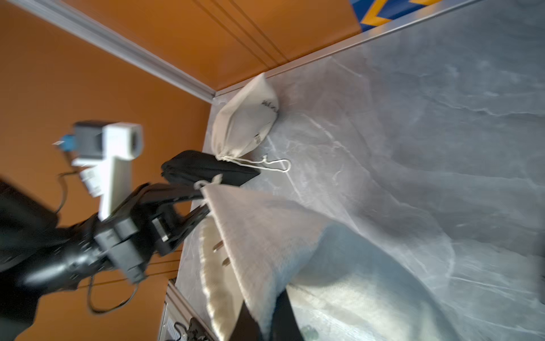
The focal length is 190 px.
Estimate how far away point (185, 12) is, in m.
0.462
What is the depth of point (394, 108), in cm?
33.3
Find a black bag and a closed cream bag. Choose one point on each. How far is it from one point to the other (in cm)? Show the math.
Black bag: at (206, 171), depth ≈ 45.8 cm
Closed cream bag: at (247, 124), depth ≈ 43.7 cm
Offset across the image ≈ 14.2 cm
Depth offset = 45.8 - 43.7 = 2.1 cm
Straight-line distance = √(offset across the image² + depth offset²) = √(14.2² + 2.1²) = 14.4 cm
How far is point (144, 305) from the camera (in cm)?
69.9
